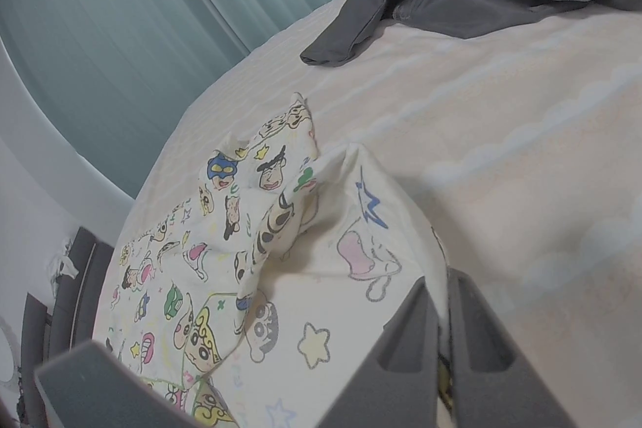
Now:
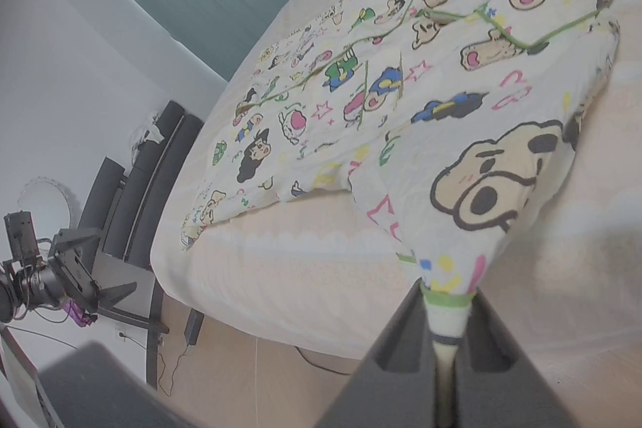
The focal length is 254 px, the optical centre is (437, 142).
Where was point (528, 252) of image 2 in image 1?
out of view
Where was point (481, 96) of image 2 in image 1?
out of view
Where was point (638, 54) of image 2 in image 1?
out of view
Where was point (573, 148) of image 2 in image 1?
out of view
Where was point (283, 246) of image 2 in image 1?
out of view
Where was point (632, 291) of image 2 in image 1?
out of view
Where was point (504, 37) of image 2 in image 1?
out of view
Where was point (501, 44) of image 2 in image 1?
out of view
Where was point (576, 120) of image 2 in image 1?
out of view
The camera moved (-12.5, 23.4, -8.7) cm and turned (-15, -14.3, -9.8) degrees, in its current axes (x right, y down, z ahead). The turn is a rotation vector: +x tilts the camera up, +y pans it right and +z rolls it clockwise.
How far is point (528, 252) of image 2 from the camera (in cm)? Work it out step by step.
Match in image 1: out of view, so can't triangulate
Depth ≈ 10.8 cm
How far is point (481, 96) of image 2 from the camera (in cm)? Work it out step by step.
Match in image 1: out of view, so can't triangulate
Depth ≈ 14.2 cm
